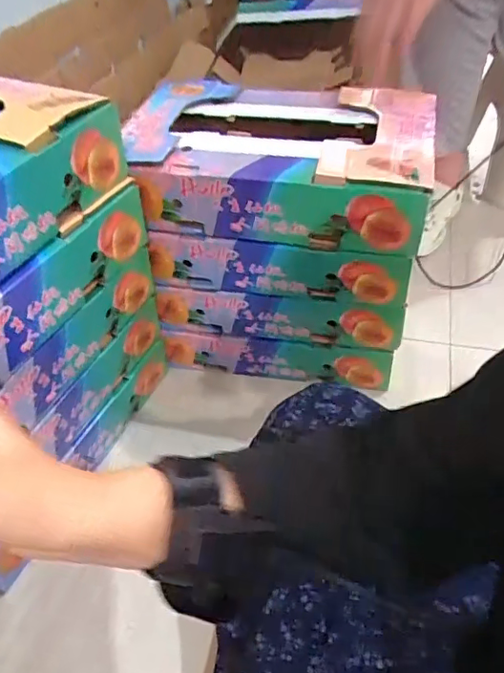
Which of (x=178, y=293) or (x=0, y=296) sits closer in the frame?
(x=0, y=296)

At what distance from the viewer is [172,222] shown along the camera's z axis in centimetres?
69.4

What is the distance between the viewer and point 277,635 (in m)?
0.413

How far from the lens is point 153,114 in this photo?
2.386 ft

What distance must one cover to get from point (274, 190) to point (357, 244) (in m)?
0.121

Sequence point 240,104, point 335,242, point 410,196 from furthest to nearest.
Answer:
point 240,104, point 335,242, point 410,196

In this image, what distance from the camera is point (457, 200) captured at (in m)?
1.095

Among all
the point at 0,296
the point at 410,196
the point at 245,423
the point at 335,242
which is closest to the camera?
the point at 0,296

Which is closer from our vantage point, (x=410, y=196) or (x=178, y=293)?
(x=410, y=196)

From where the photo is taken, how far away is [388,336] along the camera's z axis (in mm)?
774

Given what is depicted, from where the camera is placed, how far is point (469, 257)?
1087 millimetres

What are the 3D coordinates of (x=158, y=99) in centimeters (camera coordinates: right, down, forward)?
(-13.1, -33.3, 74.6)

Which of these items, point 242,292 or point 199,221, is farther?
point 242,292

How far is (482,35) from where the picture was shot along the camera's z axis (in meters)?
0.829

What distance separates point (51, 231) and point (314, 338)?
0.414 metres

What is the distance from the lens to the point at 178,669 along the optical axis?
0.581m

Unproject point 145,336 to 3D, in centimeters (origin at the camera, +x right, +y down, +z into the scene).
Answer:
(-16.6, 0.1, 82.6)

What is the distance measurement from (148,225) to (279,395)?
13.66 inches

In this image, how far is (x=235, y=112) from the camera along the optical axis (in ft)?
2.405

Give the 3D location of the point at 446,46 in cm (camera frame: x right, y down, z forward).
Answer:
(29.0, -43.3, 79.1)

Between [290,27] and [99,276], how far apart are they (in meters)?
1.007

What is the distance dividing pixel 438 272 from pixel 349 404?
0.606 meters

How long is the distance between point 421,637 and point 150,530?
0.835 feet
